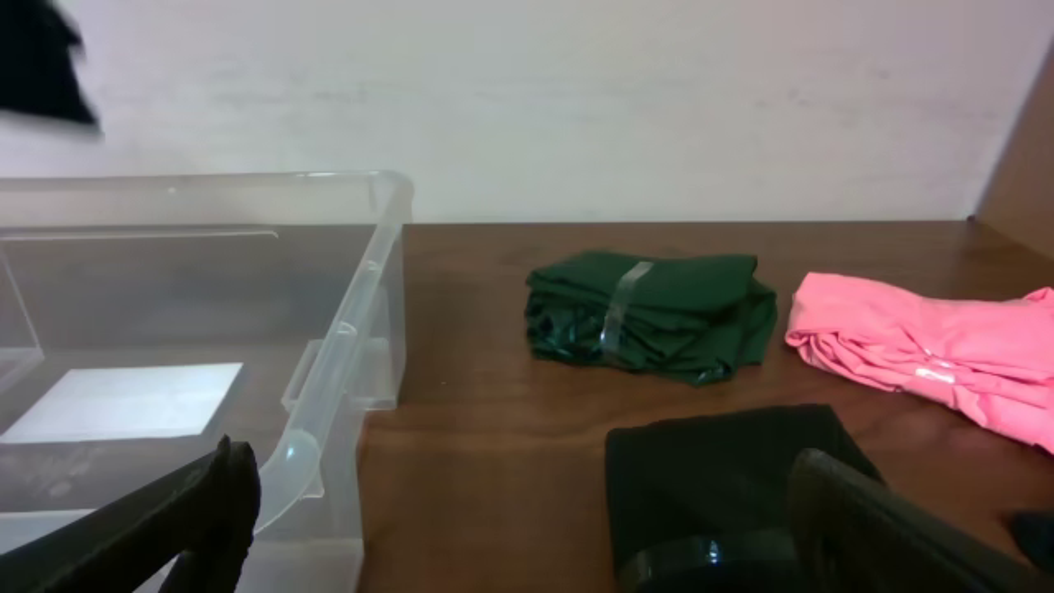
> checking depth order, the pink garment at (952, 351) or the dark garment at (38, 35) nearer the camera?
The dark garment.
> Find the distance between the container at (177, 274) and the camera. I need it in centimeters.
37.1 centimeters.
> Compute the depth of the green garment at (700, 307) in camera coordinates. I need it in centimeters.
36.9 centimeters.
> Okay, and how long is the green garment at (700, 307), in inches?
7.6 inches.
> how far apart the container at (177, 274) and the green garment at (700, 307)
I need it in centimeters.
36.6 centimeters.
